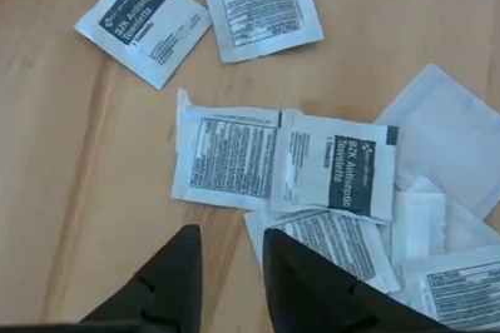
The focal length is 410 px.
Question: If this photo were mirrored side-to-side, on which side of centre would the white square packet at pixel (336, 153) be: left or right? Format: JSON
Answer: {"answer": "left"}

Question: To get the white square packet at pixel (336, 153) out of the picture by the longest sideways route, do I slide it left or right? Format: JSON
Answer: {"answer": "left"}

